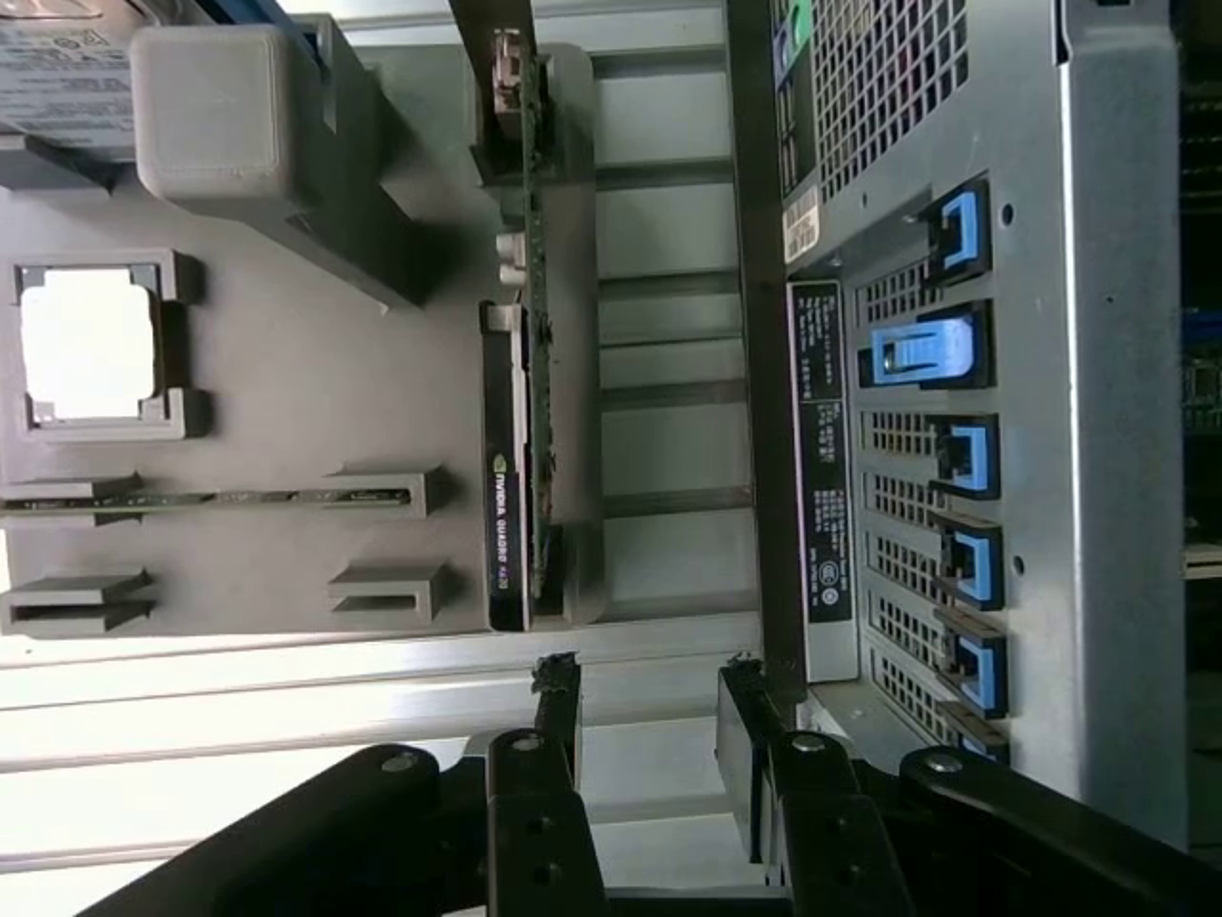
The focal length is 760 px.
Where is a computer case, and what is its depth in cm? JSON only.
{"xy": [1068, 287], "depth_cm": 11.1}
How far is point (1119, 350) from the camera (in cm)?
11.0
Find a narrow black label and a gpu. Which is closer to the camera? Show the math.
Narrow black label: at (823, 459), depth ≈ 26.4 cm
Gpu: at (520, 449), depth ≈ 20.4 cm
Compare the depths: 20.4 < 26.4
Answer: gpu
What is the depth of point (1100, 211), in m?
0.109
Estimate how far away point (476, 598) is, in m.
0.280
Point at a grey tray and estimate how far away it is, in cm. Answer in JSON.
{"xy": [287, 383], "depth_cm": 27.3}
